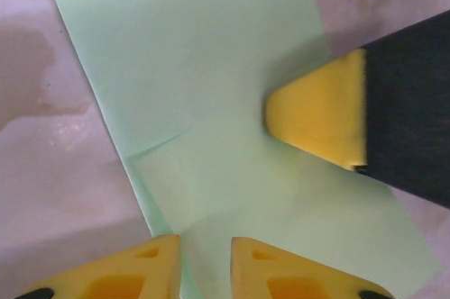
* **shift to point the jaws at the green paper at pixel (x=186, y=2) (centimeters; positive means left and down):** [0.7, -5.7]
